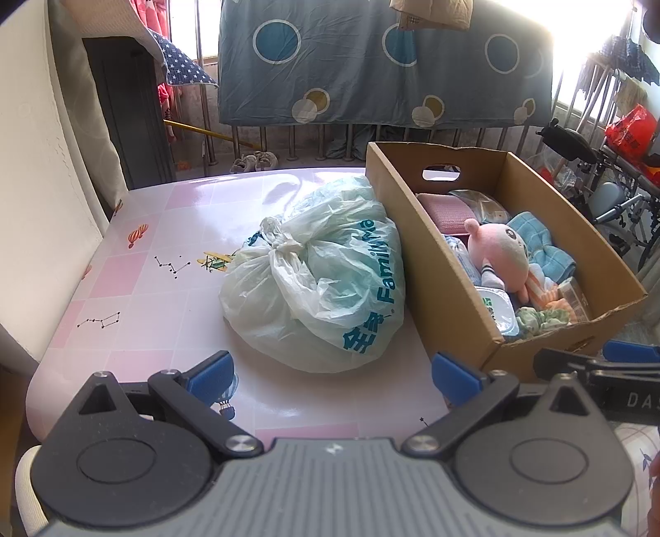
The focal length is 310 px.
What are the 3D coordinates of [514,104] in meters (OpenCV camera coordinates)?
(0.945, -0.931, 1.223)

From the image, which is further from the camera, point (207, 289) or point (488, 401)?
point (207, 289)

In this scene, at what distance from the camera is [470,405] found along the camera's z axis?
0.243 feet

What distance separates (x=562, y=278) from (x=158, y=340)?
547mm

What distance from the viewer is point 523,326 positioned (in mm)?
298

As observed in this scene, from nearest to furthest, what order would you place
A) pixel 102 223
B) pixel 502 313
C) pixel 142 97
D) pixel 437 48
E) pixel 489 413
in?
pixel 489 413, pixel 502 313, pixel 102 223, pixel 142 97, pixel 437 48

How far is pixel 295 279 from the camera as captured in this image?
0.298 meters

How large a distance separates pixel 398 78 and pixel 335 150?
520 millimetres

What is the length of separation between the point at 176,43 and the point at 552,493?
1.792 m

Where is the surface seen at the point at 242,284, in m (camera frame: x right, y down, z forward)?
(-0.099, 0.004, 0.318)

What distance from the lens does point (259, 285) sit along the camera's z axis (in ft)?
1.025

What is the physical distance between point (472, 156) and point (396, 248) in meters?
0.300

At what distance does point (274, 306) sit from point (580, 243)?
423mm

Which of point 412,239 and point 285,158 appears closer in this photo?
point 412,239

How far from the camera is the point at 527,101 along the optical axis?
3.933ft

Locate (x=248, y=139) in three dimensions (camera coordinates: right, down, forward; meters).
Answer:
(-0.466, -0.762, 1.491)

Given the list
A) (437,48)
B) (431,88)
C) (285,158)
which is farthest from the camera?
(285,158)

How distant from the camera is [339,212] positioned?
1.101 ft

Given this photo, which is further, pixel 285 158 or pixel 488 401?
pixel 285 158

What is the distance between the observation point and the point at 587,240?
323 millimetres

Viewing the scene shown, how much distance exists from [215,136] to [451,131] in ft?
4.114

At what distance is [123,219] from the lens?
1.681 ft

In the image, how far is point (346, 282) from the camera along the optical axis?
0.300m
